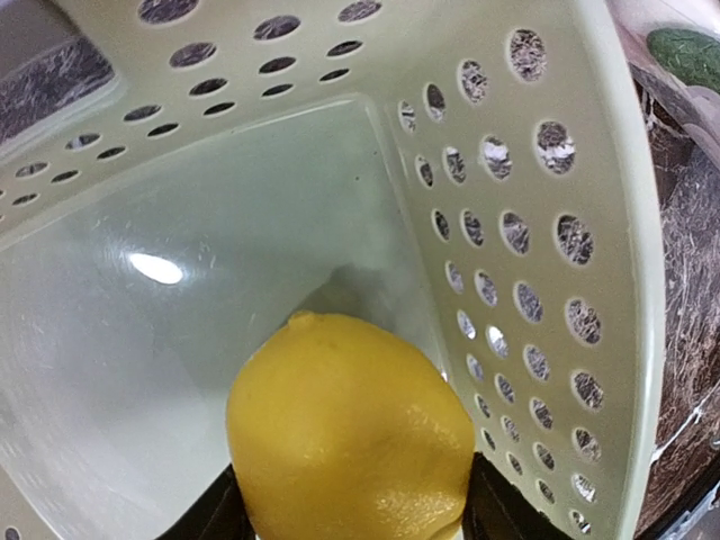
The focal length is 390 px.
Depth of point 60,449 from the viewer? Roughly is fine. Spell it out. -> Eleven centimetres
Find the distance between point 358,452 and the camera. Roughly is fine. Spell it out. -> Seven centimetres
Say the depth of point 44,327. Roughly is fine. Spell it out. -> Ten centimetres
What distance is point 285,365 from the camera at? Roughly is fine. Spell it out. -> Eight centimetres
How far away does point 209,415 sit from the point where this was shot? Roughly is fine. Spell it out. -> Twelve centimetres
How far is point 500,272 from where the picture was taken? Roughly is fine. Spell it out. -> Eight centimetres
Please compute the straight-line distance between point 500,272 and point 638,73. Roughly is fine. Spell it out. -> Thirteen centimetres
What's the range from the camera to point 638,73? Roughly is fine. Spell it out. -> Twelve centimetres
